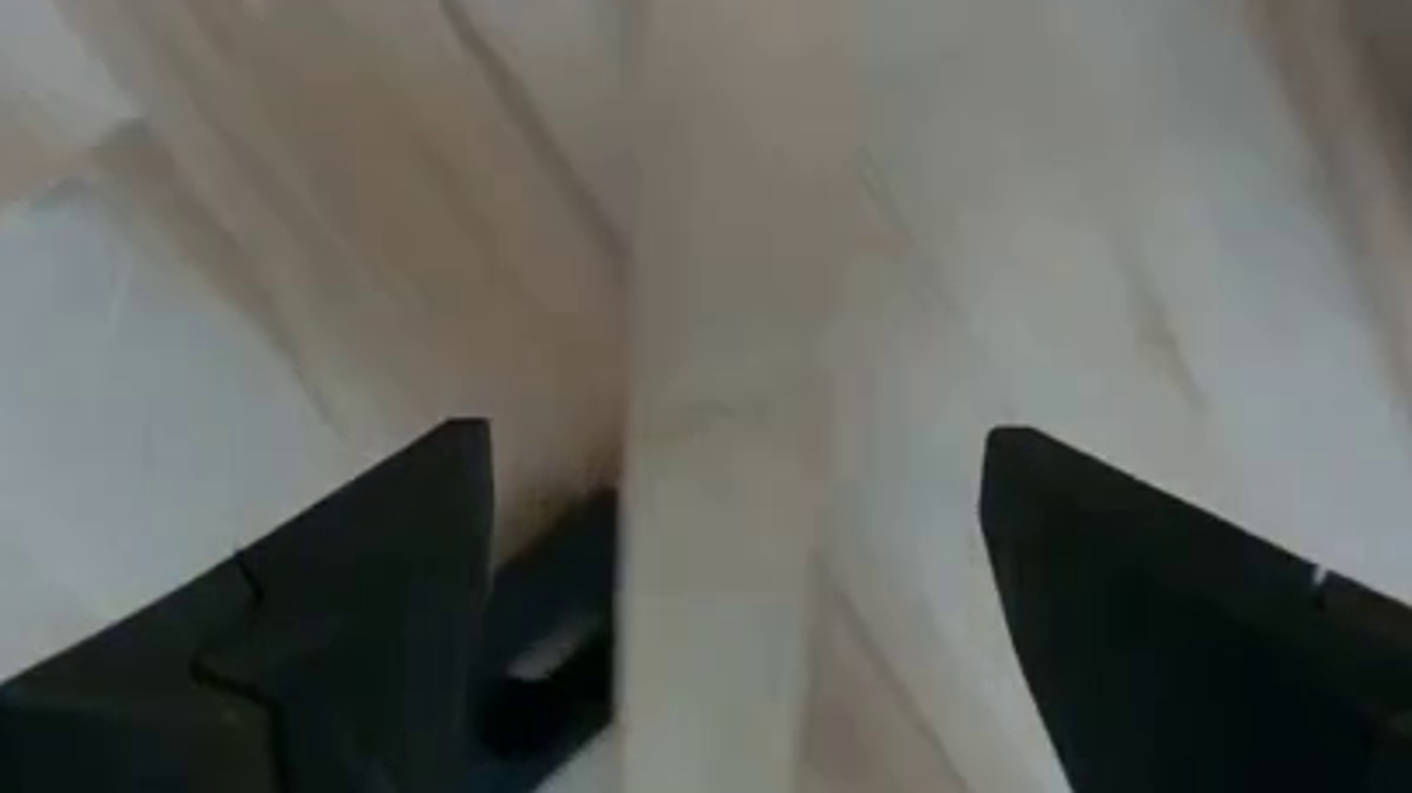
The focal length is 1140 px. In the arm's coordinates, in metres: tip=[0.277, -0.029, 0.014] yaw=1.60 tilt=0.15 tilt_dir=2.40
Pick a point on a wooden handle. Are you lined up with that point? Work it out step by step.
Wooden handle: pixel (718, 168)
Spot straight below the gripper: (715, 409)
Offset right in the picture ≈ 0.000 m
Offset up in the picture ≈ 0.026 m
Picture right, in the arm's axes = (cos(yaw), sin(yaw)) = (cos(1.60), sin(1.60)) = (-0.029, 1.000)
Picture up, in the arm's axes = (-sin(yaw), cos(yaw)) = (-1.000, -0.029)
Move = offset right * picture right + offset up * picture up = 0.000 * (-0.029, 1.000) + 0.026 * (-1.000, -0.029) = (-0.026, -0.001) m
Target = tip + move = (0.277, -0.029) + (-0.026, -0.001) = (0.251, -0.030) m
Length of the move = sqrt((-0.026)^2 + (-0.001)^2) = 0.026 m
Lined up (within 0.02 m)? 0.026 >= 0.02, so no
